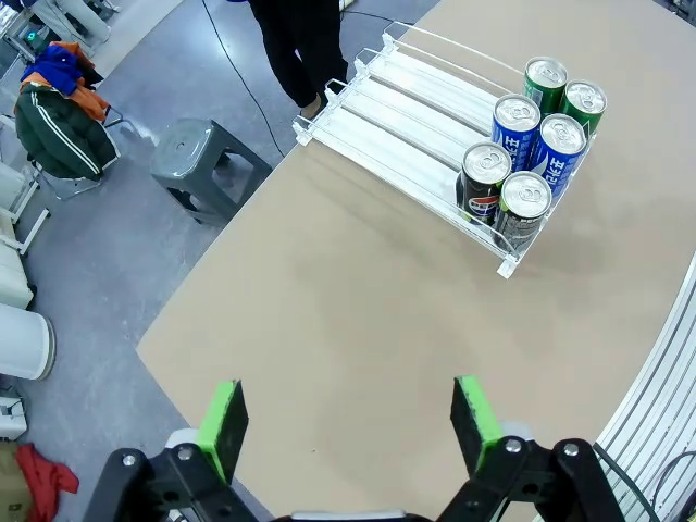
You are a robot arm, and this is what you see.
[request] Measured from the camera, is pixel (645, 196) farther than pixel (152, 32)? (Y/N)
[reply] N.
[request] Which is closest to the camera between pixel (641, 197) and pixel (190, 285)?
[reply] pixel (641, 197)
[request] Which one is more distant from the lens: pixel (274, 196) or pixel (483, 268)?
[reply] pixel (274, 196)
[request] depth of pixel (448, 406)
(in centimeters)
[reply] 43.8
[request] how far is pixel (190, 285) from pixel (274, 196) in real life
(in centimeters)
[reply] 19.0
